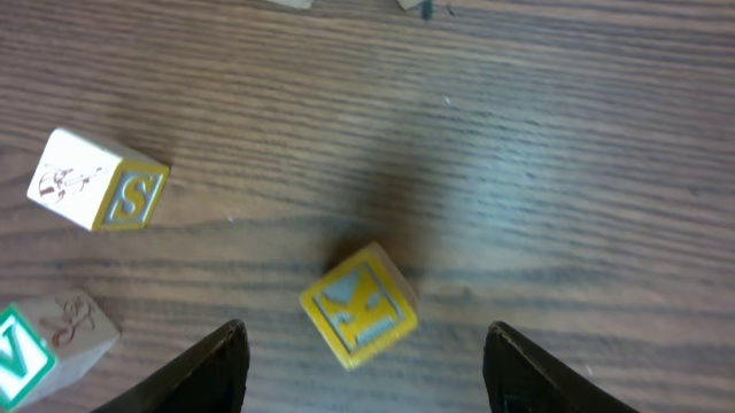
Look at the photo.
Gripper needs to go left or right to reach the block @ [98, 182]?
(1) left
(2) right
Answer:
(1)
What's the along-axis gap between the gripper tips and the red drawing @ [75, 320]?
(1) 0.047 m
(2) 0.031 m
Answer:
(1)
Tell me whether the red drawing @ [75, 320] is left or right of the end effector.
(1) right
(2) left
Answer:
(2)
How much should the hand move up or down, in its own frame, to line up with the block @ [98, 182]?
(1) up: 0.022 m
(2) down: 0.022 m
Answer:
(1)
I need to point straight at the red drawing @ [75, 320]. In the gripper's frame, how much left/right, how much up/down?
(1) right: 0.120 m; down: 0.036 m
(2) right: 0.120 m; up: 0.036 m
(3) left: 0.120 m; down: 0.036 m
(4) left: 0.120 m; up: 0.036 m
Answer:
(3)
